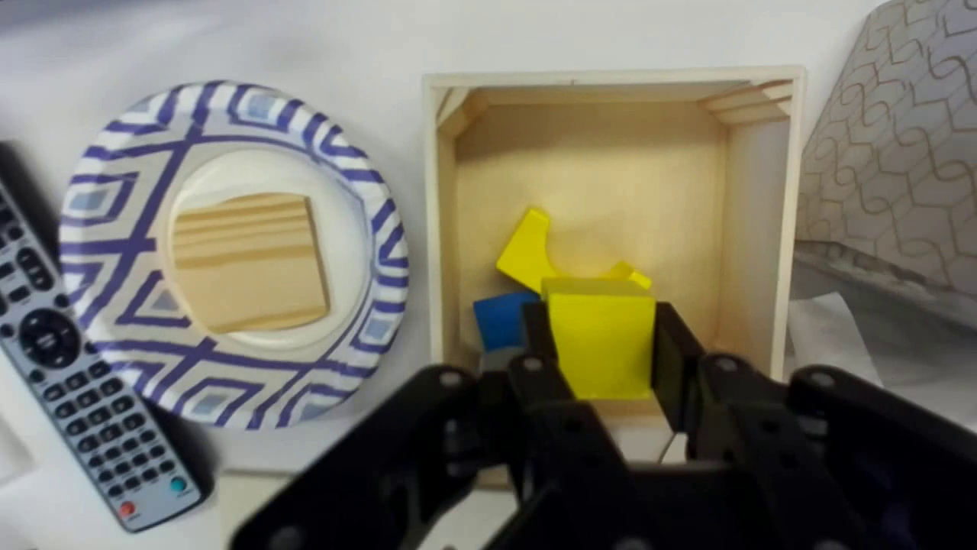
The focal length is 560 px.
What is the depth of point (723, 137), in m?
0.25
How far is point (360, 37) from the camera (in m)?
0.25
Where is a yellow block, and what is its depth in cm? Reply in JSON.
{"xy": [601, 308], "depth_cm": 14.9}
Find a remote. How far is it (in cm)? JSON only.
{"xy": [147, 486], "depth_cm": 27.2}
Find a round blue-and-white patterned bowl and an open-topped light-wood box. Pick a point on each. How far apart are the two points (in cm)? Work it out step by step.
Round blue-and-white patterned bowl: at (235, 384), depth ≈ 25.9 cm
Open-topped light-wood box: at (649, 153), depth ≈ 25.1 cm
Gap in the image plane ≈ 21.6 cm
Depth gap = 25.9 - 25.1 = 0.8 cm
Distance = √(gap in the image plane² + depth gap²) = √(21.6² + 0.8²) = 21.6 cm
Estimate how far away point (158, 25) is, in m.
0.25
